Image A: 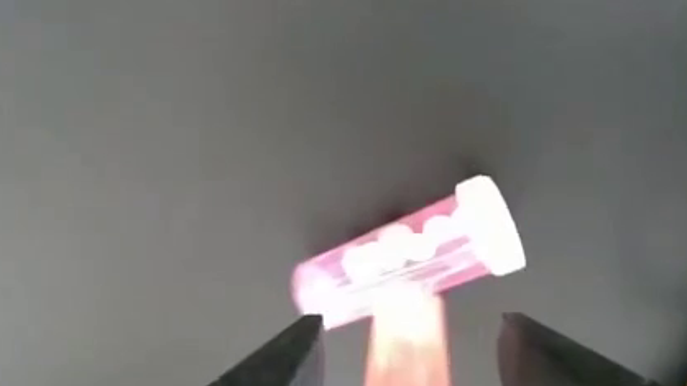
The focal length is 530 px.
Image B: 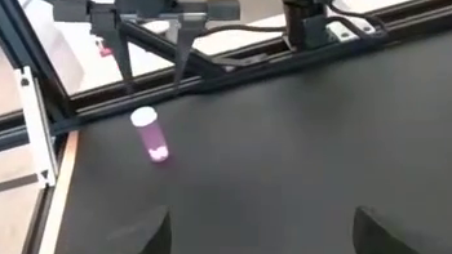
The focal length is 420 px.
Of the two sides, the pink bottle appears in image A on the right.
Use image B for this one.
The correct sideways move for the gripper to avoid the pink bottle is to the right.
